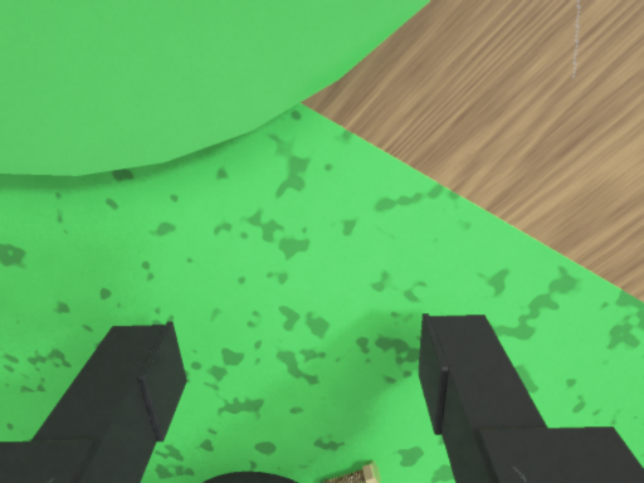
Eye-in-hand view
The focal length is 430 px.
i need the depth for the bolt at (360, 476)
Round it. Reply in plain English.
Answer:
Somewhere near 15 centimetres.
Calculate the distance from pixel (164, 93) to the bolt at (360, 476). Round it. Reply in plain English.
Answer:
About 14 centimetres, straight-line.
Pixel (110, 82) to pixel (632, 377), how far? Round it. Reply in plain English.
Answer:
I'd say 17 centimetres.
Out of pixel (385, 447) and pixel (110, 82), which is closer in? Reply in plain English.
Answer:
Closer: pixel (110, 82)
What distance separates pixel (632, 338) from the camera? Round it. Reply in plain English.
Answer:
I'd estimate 13 centimetres.
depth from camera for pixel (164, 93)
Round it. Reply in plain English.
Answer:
About 10 centimetres.
